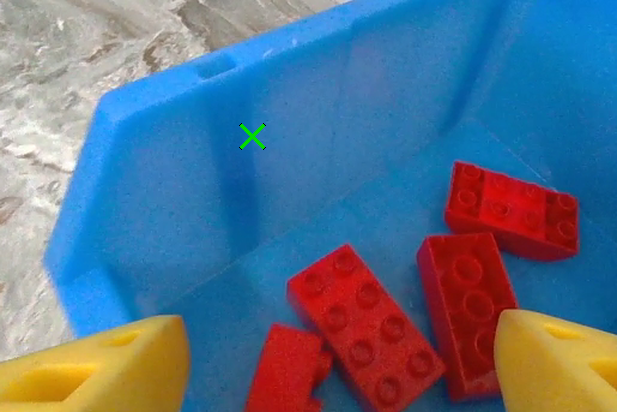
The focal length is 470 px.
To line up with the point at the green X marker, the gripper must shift left.
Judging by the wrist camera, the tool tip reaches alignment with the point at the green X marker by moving up.
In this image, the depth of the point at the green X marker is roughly 0.155 meters.
